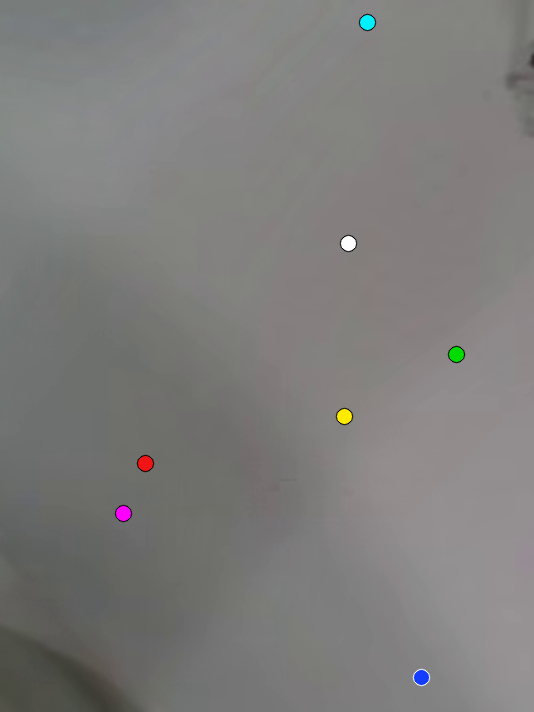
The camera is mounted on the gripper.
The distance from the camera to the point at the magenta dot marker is 22.2 cm.
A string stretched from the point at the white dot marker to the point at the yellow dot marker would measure 3.0 cm.
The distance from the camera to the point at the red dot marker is 22.2 cm.
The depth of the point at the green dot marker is 21.8 cm.
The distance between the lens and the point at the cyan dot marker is 22.1 cm.
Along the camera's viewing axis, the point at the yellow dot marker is 21.9 cm out.
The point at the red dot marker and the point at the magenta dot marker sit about 0.9 cm from each other.
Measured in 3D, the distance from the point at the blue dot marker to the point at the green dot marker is 5.5 cm.
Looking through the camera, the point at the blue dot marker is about 21.6 cm away.
